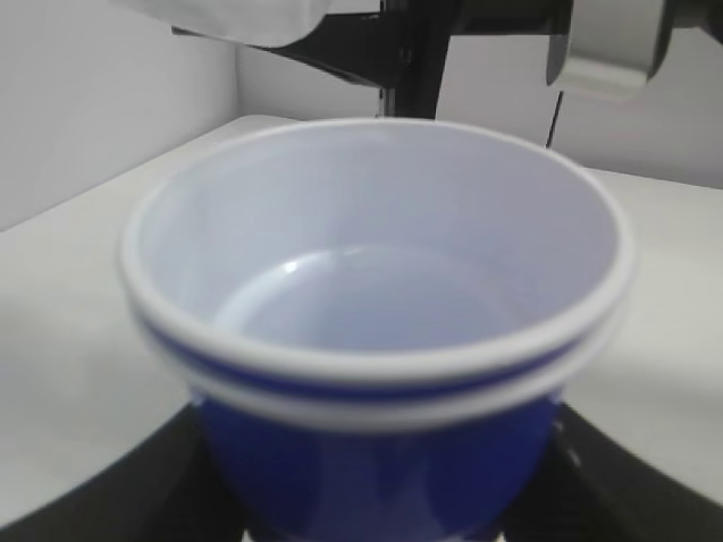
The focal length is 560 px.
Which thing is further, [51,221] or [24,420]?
[51,221]

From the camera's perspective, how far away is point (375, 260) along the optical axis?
117 millimetres

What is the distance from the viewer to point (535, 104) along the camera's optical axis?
59.8 cm

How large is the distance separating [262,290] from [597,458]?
64mm

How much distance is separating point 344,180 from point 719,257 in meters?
0.45

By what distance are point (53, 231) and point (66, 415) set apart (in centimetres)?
19.0

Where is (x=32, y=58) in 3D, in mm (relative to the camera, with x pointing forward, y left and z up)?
(401, 237, 153)

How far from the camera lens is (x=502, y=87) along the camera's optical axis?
0.60 m

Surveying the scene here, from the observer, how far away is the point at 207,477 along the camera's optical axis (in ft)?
0.27

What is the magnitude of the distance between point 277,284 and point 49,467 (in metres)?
0.20

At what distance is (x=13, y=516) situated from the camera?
22.5 centimetres

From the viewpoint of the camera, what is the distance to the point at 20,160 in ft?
1.34

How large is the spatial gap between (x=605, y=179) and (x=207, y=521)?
1.926ft

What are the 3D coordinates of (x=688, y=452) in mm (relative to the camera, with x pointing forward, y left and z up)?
(283, -162, -90)

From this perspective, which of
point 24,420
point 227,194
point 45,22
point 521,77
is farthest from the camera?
point 521,77

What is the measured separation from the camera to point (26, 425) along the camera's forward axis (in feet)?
0.86

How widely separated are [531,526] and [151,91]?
0.54 m

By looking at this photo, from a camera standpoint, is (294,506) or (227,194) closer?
(294,506)

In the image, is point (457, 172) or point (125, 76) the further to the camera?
point (125, 76)

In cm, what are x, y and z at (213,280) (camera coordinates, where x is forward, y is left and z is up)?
(10.0, 2.6, -0.2)

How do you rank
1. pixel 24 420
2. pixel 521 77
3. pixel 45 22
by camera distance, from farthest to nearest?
pixel 521 77, pixel 45 22, pixel 24 420

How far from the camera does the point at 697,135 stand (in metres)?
0.56

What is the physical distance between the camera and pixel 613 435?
0.29 meters
